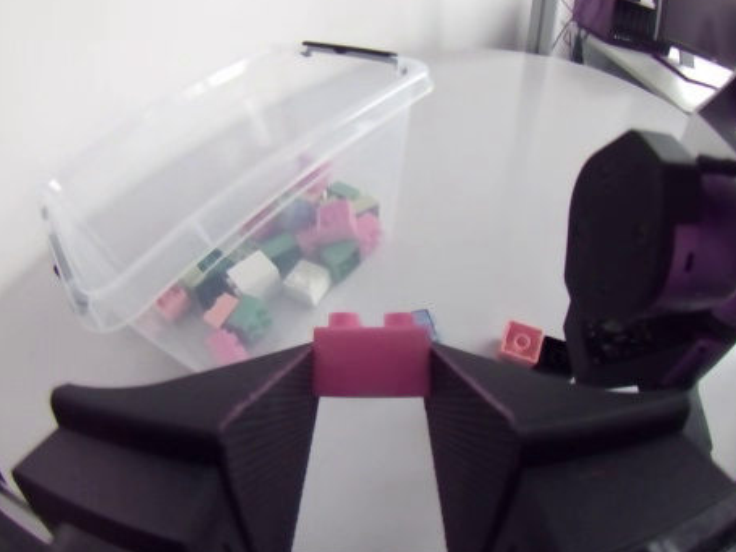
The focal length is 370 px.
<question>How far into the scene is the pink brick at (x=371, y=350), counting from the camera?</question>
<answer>Around 96 mm.</answer>
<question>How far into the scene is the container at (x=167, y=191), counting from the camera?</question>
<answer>Around 293 mm.</answer>
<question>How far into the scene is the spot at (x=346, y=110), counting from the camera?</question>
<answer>Around 200 mm.</answer>
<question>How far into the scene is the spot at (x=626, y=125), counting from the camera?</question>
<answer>Around 521 mm.</answer>
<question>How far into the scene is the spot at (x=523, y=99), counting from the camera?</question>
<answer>Around 570 mm.</answer>
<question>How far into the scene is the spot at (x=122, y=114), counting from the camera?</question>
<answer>Around 407 mm.</answer>
